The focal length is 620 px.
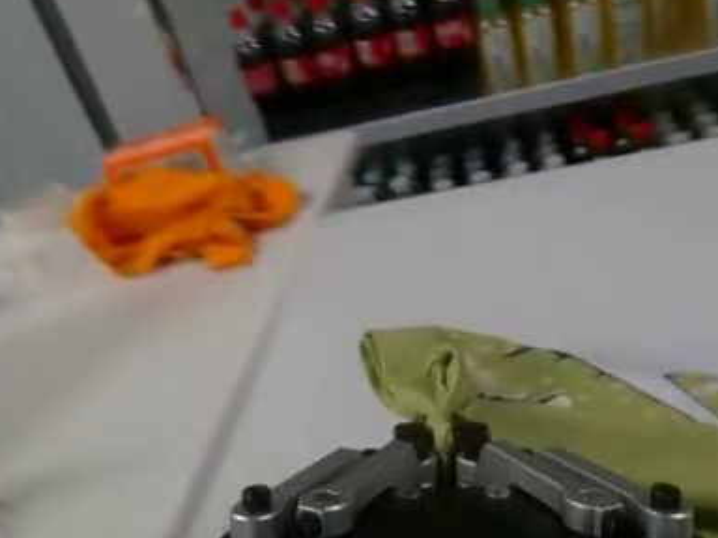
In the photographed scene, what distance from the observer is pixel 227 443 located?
39.9 cm

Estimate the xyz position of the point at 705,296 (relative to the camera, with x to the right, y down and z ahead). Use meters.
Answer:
(0.226, 0.018, 0.384)

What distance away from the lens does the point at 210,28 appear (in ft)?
3.867

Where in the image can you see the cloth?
(589, 434)

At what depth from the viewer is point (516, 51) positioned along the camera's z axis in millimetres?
1027

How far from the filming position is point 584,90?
3.331 ft

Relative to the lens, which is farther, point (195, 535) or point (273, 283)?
point (273, 283)

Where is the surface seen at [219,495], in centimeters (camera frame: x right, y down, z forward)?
(-8.1, 13.3, 36.3)

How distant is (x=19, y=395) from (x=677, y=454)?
0.504 m

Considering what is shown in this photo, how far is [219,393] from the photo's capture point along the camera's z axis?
1.473ft

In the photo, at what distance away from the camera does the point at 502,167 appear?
1.185 metres

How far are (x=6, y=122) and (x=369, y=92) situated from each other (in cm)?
124.7

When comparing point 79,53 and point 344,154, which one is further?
point 79,53

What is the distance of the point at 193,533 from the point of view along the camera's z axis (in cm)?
34.4

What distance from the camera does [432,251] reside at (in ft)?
1.748

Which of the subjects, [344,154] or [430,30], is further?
[430,30]

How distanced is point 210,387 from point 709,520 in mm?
333

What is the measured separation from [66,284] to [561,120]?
0.938 m
